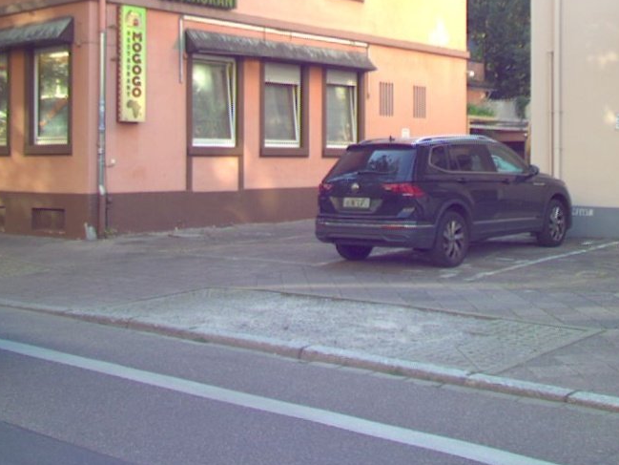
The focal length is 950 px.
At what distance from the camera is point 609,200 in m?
15.2

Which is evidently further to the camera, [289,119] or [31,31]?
[289,119]

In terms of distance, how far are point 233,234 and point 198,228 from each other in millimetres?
717

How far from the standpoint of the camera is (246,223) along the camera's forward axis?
19.4 metres

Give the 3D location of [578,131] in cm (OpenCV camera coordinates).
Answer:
(439, -160, 1547)

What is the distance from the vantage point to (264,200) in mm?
19690

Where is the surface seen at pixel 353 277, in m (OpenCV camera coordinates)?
(0.53, 0.53, 11.89)

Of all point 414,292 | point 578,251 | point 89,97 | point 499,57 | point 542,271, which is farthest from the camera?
point 499,57

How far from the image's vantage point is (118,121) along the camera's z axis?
16.7 metres

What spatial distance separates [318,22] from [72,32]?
628 cm

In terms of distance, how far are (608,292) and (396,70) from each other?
538 inches

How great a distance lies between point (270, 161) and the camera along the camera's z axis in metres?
19.8

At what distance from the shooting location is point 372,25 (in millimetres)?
22381

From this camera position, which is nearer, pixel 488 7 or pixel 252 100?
pixel 252 100

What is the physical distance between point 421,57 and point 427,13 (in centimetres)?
120

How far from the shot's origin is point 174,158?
704 inches

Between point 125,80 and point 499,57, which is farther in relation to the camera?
point 499,57

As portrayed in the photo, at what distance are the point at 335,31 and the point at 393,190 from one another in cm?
1032

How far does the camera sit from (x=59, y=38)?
16336 mm

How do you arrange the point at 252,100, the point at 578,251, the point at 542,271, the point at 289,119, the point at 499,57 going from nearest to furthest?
the point at 542,271 < the point at 578,251 < the point at 252,100 < the point at 289,119 < the point at 499,57

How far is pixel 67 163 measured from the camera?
16.8 m

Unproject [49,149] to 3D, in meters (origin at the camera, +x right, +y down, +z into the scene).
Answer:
(-4.68, -1.46, 17.06)

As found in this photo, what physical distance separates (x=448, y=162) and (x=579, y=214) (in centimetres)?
412
